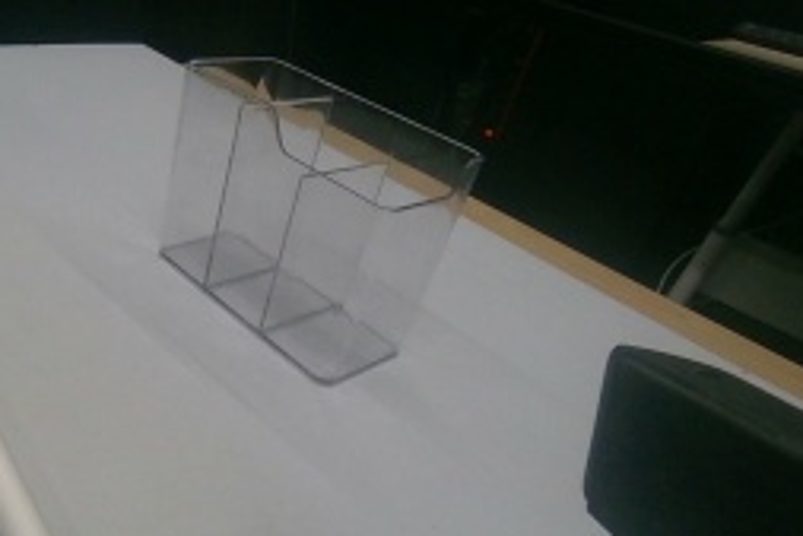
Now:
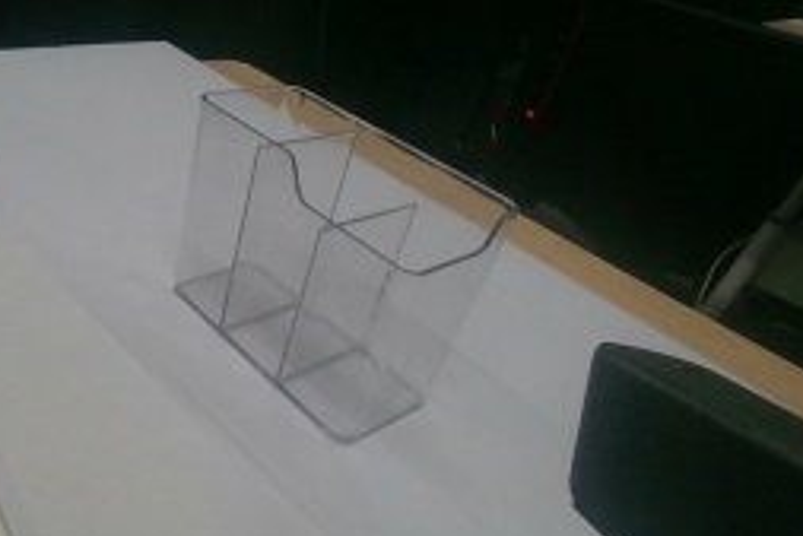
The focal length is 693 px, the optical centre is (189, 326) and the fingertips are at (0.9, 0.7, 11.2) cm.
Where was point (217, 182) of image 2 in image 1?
[200, 146]
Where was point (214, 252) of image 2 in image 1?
[196, 220]
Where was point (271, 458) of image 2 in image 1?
[256, 399]
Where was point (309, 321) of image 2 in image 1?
[287, 282]
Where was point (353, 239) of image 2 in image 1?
[334, 183]
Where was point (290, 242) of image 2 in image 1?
[268, 211]
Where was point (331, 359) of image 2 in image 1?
[310, 314]
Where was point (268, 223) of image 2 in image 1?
[246, 196]
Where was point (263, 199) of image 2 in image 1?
[243, 167]
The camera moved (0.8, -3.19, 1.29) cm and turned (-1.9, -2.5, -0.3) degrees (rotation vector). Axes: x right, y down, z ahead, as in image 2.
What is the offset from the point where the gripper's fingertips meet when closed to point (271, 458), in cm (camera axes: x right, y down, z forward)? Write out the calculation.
Match in image 1: (256, 399)
Lens distortion: small
Without the rotation = (256, 399) rotated by (1.9, 2.5, 0.3) degrees = (286, 377)
Shift in y = 377 - 458 = -81 px
Pixels from centre = 377 - 326 = 51 px
Depth = (focal length · move down - pixels from centre · move ahead) / shift = (693 · (-3.19) - 51 · 1.29) / (-81) = (-2210.67 - 65.79) / (-81) = -2276.46 / (-81) = 28.1 cm
Right of the camera = (x - centre x) · depth / focal length = (271 - 189) · 28.1 / 693 = 3.3 cm
Down from the camera = (y - centre y) · depth / focal length = (458 - 326) · 28.1 / 693 = 5.4 cm
Offset = (right, down, depth) - fingertips = (3.3, 5.4, 28.1) - (0.9, 0.7, 11.2) = (2.4, 4.7, 16.9) cm
If I closed now, would that point be between the fingertips? no
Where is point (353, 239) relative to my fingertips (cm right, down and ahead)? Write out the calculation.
Match in image 1: (334, 183)
Lens distortion: small
Without the rotation = (334, 183) rotated by (1.9, 2.5, 0.3) degrees = (368, 158)
Shift in y = 158 - 239 = -81 px
Pixels from centre = 158 - 326 = -168 px
Depth = (focal length · move down - pixels from centre · move ahead) / shift = (693 · (-3.19) - (-168) · 1.29) / (-81) = (-2210.67 - (-216.72)) / (-81) = -1993.95 / (-81) = 24.6 cm
Right of the camera = (x - centre x) · depth / focal length = (353 - 189) · 24.6 / 693 = 5.8 cm
Down from the camera = (y - centre y) · depth / focal length = (239 - 326) · 24.6 / 693 = -3.1 cm
Offset = (right, down, depth) - fingertips = (5.8, -3.1, 24.6) - (0.9, 0.7, 11.2) = (4.9, -3.8, 13.4) cm
If I closed now, would that point be between the fingertips? no
